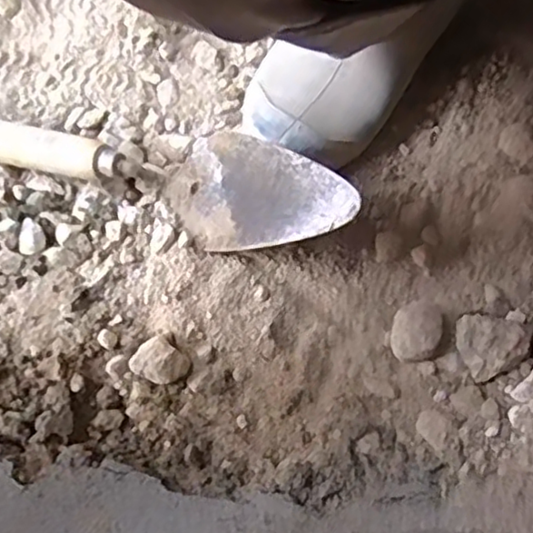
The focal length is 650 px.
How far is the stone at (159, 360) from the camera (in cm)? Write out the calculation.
Edges: (142, 344), (183, 378)
Actual span: about 3.9 cm
Span in the image = sqrt((183 - 142)^2 + (378 - 344)^2) = 53 px
Depth = focal length * actual span / span in the image = 650 * 3.9 / 53 = 47.8 cm
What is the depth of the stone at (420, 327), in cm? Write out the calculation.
Edges: (415, 300), (415, 362)
Actual span: about 4.6 cm
Span in the image = 362 - 300 = 62 px
Depth = focal length * actual span / span in the image = 650 * 4.6 / 62 = 48.2 cm
